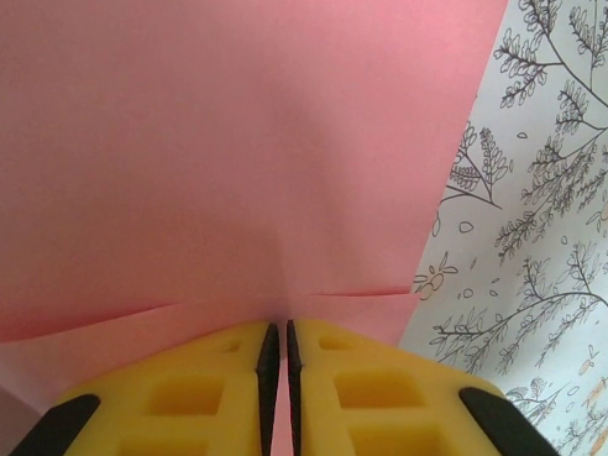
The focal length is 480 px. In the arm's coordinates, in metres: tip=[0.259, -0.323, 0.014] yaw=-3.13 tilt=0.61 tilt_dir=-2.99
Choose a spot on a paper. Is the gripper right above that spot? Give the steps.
Paper: pixel (539, 282)
Where the gripper would land: (279, 338)
Offset right in the image ≈ 0.103 m
Offset up in the image ≈ -0.029 m (as if seen from straight overhead; perspective puts the point's pixel above the landing spot)
Image right, in the arm's axes = (cos(yaw), sin(yaw)) = (cos(-3.13), sin(-3.13)) = (-1.000, -0.012)
Image up, in the arm's axes = (-sin(yaw), cos(yaw)) = (0.012, -1.000)
Move = offset right · image right + offset up · image up = 0.103 · (-1.000, -0.012) + (-0.029) · (0.012, -1.000) = (-0.103, 0.028) m
New position = tip + move = (0.259, -0.323) + (-0.103, 0.028) = (0.156, -0.295) m
Length of the move = √((-0.103)² + 0.028²) = 0.107 m
Lined up (within 0.02 m)? 0.107 ≥ 0.02, so no
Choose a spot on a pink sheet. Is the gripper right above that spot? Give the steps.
Pink sheet: pixel (195, 80)
Where the gripper would land: (279, 338)
Offset right in the image ≈ -0.013 m
Offset up in the image ≈ 0.052 m
Image right, in the arm's axes = (cos(yaw), sin(yaw)) = (cos(-3.13), sin(-3.13)) = (-1.000, -0.012)
Image up, in the arm's axes = (-sin(yaw), cos(yaw)) = (0.012, -1.000)
Move = offset right · image right + offset up · image up = -0.013 · (-1.000, -0.012) + 0.052 · (0.012, -1.000) = (0.014, -0.052) m
New position = tip + move = (0.259, -0.323) + (0.014, -0.052) = (0.273, -0.375) m
Length of the move = √(0.014² + (-0.052)²) = 0.054 m
Lined up (within 0.02 m)? 0.054 ≥ 0.02, so no
